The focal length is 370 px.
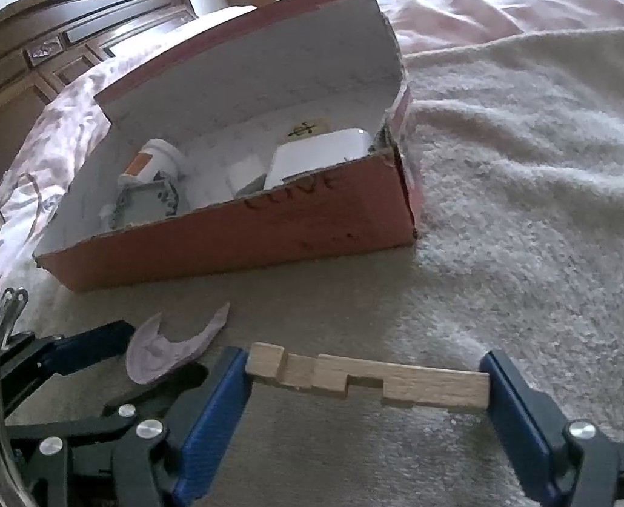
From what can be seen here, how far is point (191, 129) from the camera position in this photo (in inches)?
12.75

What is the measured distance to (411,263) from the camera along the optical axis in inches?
6.24

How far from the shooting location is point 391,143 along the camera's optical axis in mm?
131

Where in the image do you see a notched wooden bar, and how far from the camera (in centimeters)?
[372,378], 10.7 centimeters

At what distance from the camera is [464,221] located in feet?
0.53

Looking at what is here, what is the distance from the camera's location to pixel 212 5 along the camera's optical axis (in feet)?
6.20

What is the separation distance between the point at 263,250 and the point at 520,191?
0.422ft

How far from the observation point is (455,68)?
0.24m

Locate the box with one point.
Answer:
(233, 242)

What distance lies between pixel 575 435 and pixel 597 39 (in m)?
0.30

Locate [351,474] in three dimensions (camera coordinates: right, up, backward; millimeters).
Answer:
(12, -79, -115)

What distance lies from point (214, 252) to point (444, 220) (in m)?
0.11

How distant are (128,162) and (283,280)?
26.0 cm

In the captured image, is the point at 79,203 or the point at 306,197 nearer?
the point at 306,197

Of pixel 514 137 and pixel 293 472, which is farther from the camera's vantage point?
pixel 514 137

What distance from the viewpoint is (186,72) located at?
0.28 meters

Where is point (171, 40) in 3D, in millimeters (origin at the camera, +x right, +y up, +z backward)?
(-437, 621, -912)

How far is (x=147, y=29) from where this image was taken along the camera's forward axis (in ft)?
4.37

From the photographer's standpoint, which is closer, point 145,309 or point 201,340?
point 201,340
